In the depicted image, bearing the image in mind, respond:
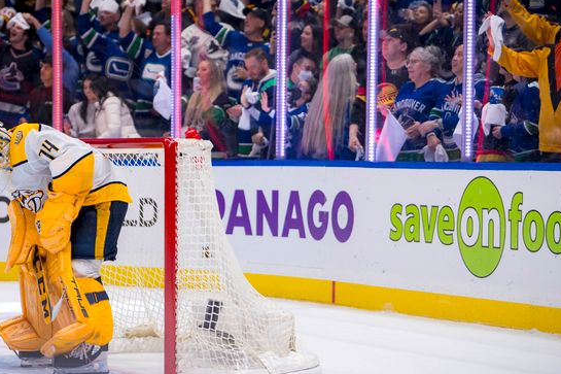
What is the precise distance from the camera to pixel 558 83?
15520 mm

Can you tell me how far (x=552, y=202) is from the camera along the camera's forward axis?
43.4 feet

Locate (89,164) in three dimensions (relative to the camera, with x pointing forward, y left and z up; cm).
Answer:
(1051, 80, 9)

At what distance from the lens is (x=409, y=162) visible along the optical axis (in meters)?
15.3

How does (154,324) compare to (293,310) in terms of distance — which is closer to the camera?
(154,324)

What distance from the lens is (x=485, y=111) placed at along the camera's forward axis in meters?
16.0

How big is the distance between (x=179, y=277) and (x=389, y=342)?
2.50m

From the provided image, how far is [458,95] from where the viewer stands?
1666cm

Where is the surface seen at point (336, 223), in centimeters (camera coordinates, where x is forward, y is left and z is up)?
(1623, -36, -23)

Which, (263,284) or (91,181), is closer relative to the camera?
(91,181)

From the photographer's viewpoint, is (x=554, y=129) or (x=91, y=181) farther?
(x=554, y=129)

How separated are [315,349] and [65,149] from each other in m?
2.36

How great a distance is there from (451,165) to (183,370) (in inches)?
170

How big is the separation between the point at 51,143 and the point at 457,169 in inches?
174

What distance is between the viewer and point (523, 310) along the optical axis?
44.6 feet

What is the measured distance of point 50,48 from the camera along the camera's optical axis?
2177cm

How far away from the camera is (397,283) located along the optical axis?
15.2 metres

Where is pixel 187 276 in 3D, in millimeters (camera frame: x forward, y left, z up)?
(10698, 395, -381)

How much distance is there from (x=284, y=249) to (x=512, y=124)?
1.99 meters

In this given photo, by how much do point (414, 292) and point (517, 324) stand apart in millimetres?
1427

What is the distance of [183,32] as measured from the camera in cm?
2057
